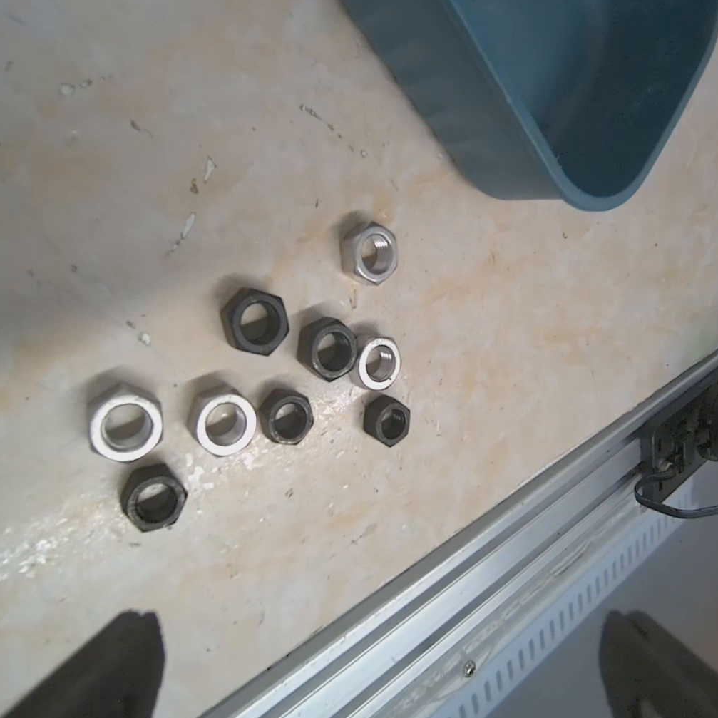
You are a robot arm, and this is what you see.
Operator: Split the photo with one vertical cut so the silver nut seen at x=372, y=247 and the small black nut seen at x=153, y=490 land in different parts: is the small black nut seen at x=153, y=490 in the right or left part?
Robot: left
Operator: If the silver nut seen at x=372, y=247 and the small black nut seen at x=153, y=490 traded places, would the small black nut seen at x=153, y=490 end up to the left or right of the silver nut seen at x=372, y=247?
Robot: right
